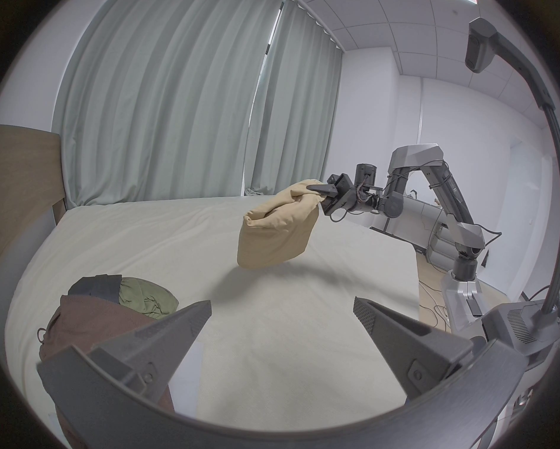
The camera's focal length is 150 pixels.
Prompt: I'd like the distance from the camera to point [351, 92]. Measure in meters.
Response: The depth is 1.70 meters.

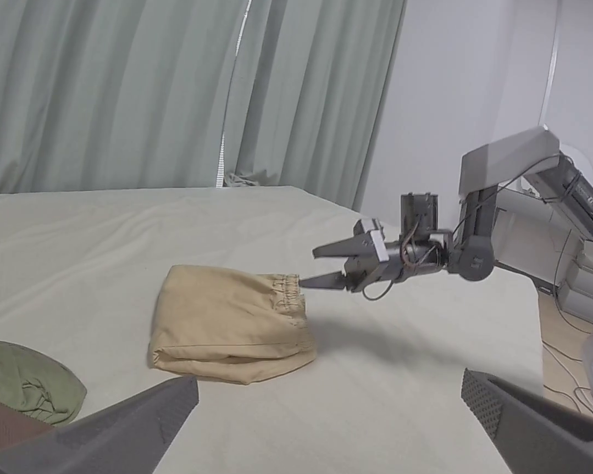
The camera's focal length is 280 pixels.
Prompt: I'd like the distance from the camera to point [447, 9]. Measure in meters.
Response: The depth is 1.67 meters.

